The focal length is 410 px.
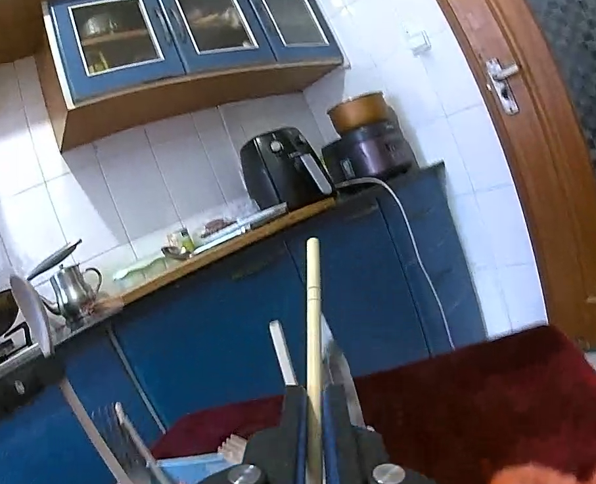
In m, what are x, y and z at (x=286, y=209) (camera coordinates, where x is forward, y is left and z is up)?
(1.148, 0.034, 0.094)

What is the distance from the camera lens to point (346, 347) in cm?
105.4

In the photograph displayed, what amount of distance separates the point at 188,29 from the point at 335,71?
0.71m

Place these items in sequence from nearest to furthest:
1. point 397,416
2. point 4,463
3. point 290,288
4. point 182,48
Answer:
point 397,416 → point 4,463 → point 290,288 → point 182,48

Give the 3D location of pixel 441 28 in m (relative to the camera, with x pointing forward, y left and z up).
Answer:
(1.232, -0.495, 0.779)

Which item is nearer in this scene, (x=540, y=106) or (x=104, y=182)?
(x=540, y=106)

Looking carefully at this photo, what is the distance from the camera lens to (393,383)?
0.45 meters

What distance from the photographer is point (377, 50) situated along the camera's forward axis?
4.772 feet

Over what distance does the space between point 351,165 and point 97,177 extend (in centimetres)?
88.0

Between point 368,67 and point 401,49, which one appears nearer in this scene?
point 401,49

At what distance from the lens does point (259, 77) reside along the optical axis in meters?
1.40

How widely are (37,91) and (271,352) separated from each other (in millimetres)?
1181

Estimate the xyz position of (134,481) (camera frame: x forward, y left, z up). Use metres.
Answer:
(0.233, 0.120, -0.166)

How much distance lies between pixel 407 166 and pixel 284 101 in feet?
2.15

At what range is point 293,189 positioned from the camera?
1.26m

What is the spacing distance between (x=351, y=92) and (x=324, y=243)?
870 mm

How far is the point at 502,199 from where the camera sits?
1315 millimetres

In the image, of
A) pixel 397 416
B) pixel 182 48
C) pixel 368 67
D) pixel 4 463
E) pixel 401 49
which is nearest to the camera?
pixel 397 416

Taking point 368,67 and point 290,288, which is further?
point 368,67

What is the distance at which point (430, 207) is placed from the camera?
1.39 m

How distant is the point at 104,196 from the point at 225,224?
449 millimetres

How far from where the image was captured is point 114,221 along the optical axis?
4.039ft

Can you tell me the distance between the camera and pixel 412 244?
1.29m
